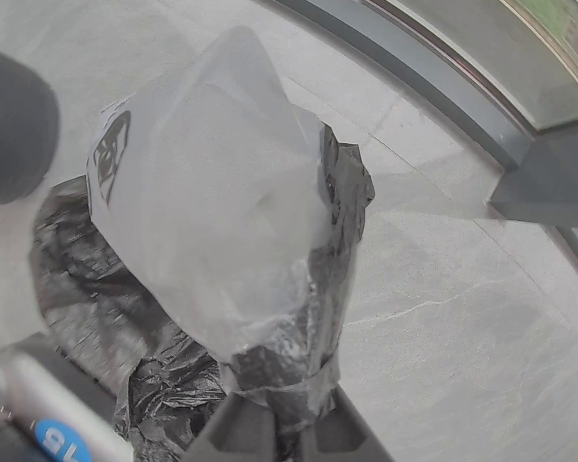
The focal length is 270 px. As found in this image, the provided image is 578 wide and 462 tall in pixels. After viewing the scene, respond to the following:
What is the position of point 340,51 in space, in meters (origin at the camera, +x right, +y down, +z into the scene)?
(0.093, -0.314, 0.416)

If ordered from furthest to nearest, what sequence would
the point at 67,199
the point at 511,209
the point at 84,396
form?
the point at 511,209 > the point at 84,396 > the point at 67,199

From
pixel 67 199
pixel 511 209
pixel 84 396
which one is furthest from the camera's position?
pixel 511 209

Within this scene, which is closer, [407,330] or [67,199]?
[67,199]

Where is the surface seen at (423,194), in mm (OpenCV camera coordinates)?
(236, -60, 448)

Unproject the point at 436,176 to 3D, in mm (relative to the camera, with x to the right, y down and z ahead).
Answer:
(261, -93, 443)

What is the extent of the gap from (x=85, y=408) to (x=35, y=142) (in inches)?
18.51

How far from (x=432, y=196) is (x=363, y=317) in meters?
0.250

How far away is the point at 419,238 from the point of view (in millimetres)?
459

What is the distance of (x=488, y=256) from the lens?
461 millimetres

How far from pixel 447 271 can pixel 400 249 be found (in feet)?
0.353

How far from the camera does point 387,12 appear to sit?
367 mm

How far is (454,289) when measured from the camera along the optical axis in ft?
1.547

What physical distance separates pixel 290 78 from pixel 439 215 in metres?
0.356

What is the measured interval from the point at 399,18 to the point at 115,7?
1.904ft

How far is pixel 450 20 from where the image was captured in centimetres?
31.7

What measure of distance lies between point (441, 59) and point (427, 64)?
0.031 m

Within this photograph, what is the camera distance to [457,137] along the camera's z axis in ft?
1.419

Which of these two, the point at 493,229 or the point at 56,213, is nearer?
the point at 56,213

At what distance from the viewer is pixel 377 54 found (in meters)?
0.399

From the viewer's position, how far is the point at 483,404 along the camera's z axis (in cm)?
51.1

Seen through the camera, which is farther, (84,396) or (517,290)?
(517,290)

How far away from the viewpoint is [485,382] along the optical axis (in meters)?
0.502
